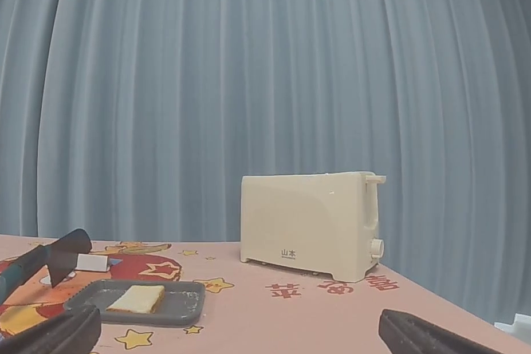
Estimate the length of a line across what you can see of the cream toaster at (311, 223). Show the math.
Actual size ≈ 14.9 cm
Edges: (311, 271), (313, 174)
Apparent size = sqrt((313 - 311)^2 + (271 - 174)^2) = 97 px
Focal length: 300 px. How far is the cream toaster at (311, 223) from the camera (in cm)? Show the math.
Distance = focal length * actual size / apparent size = 300 * 14.9 / 97 = 46.1 cm
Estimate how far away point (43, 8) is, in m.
1.20
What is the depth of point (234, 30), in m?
1.24
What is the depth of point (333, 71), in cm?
125.7
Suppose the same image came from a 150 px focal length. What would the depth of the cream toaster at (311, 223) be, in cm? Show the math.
Distance = focal length * actual size / apparent size = 150 * 14.9 / 97 = 23.0 cm
